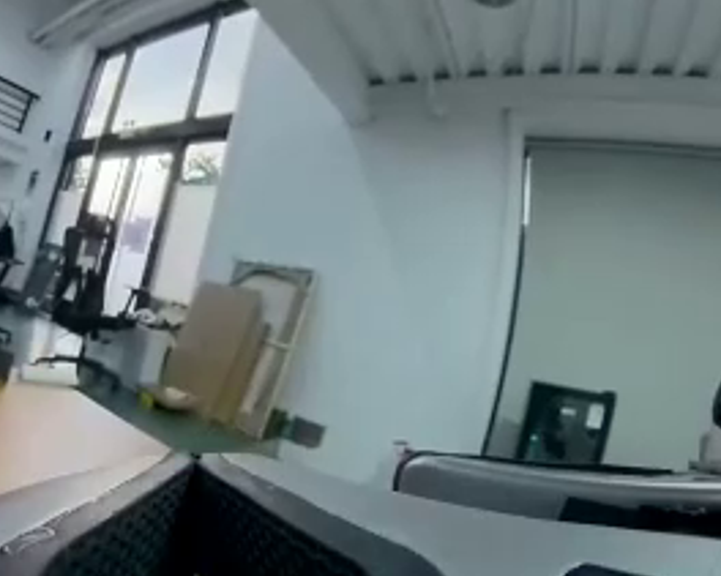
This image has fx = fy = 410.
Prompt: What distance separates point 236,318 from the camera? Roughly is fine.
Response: I'd say 292 centimetres.

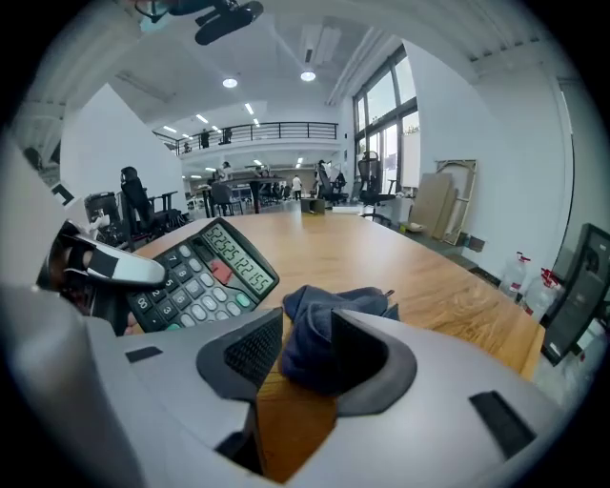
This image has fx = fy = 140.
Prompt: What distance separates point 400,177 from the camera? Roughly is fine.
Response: I'd say 294 centimetres.

